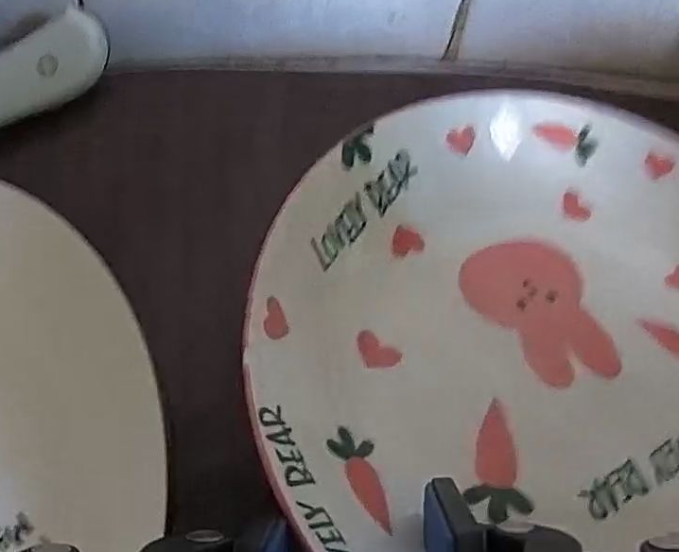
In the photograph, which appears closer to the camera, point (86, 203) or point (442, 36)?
point (86, 203)

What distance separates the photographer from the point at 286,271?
0.539 ft

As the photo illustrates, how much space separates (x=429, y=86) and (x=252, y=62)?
0.069 m

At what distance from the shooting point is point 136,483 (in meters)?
0.150

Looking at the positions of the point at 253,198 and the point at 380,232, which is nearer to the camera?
the point at 380,232

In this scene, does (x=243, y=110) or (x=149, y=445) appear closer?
(x=149, y=445)

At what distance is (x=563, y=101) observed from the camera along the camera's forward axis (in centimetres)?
22.0

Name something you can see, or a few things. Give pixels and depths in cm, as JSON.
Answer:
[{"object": "knife handle", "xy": [16, 76], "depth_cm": 21.5}]

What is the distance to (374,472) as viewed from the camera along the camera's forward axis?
0.152 meters

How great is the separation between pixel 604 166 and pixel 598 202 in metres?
0.012

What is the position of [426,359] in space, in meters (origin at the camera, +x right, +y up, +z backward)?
(0.023, -0.022, -0.189)

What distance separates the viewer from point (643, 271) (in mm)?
216

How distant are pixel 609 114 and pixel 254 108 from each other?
0.401 ft

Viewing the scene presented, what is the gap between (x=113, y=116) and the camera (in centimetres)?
23.9

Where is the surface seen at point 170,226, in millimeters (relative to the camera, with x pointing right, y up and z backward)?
(-52, 16, -216)

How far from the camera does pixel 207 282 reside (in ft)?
0.680

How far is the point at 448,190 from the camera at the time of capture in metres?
0.211

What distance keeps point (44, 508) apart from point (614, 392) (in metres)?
0.162
